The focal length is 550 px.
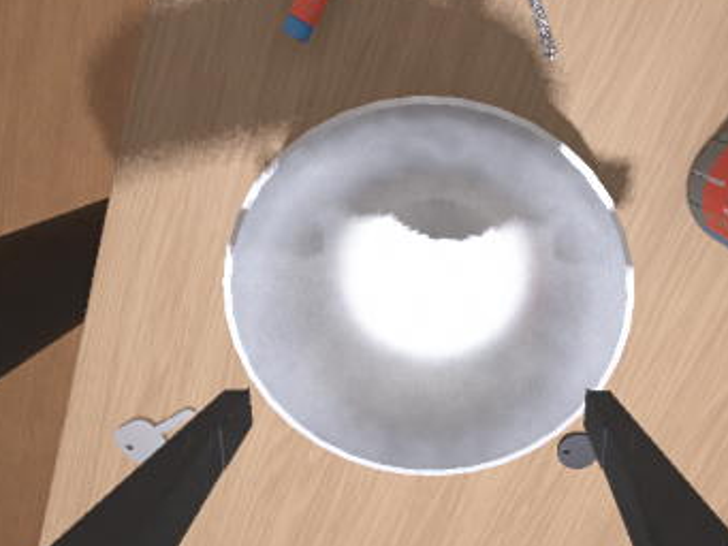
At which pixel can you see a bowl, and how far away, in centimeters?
[428, 284], 30.0 centimeters

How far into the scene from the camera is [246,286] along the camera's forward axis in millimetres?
267

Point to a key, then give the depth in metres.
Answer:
(575, 451), 0.323 metres

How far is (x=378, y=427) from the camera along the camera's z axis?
0.293 m

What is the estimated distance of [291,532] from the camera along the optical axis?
0.378 m

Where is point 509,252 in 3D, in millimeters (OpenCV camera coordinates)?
(78, -11, 286)

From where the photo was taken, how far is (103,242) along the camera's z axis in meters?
0.324

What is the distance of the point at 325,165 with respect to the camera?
0.848 feet

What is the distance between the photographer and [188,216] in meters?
0.312

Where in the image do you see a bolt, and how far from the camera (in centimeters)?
(534, 3), 23.8 centimeters

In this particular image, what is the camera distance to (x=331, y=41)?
0.268 m

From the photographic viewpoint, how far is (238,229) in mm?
245

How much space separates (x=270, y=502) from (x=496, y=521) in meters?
0.145

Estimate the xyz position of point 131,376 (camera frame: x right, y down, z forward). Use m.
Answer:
(-0.131, 0.059, 0.352)
